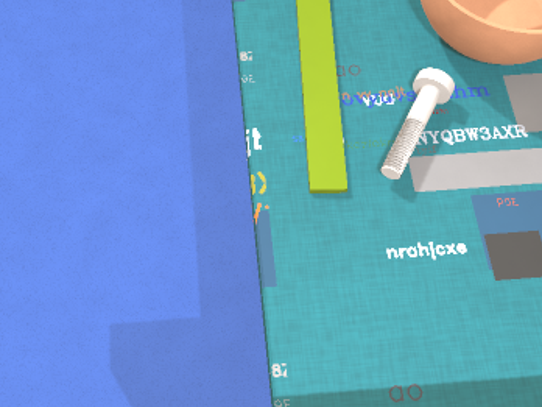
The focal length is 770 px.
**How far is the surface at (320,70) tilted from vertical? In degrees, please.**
90 degrees

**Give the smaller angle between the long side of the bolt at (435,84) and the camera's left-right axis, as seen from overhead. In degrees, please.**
63 degrees

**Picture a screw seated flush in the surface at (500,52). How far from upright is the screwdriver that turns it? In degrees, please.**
78 degrees

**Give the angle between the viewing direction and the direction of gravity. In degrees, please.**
25 degrees

